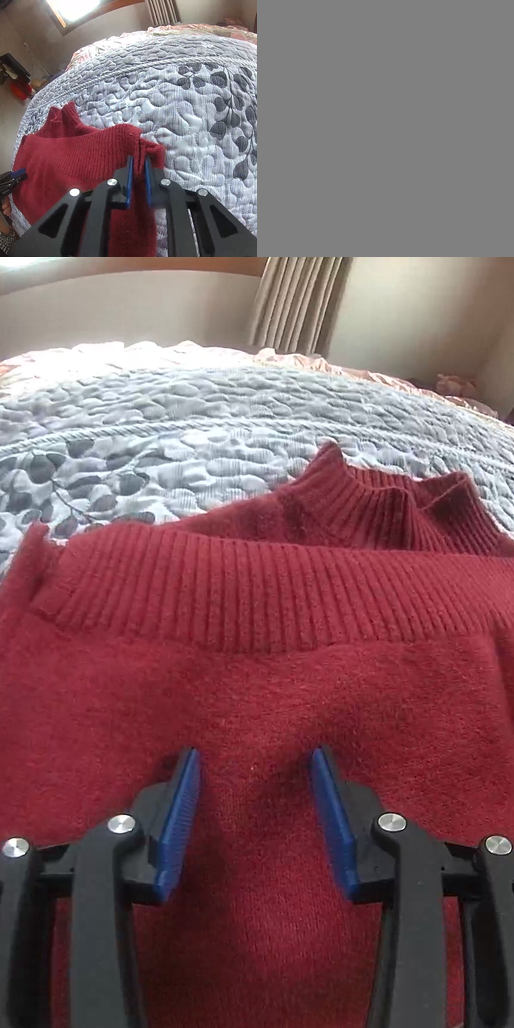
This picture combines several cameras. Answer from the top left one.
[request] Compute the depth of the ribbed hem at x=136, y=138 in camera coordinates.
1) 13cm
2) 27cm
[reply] 1
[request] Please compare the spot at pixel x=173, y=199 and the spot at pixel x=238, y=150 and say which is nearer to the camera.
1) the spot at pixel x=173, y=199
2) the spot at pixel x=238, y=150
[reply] 1
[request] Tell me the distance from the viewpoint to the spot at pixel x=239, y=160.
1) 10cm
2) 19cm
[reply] 1
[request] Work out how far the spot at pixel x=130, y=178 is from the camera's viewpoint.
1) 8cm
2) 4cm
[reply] 1
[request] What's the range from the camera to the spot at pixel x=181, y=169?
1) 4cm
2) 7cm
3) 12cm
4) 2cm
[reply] 3
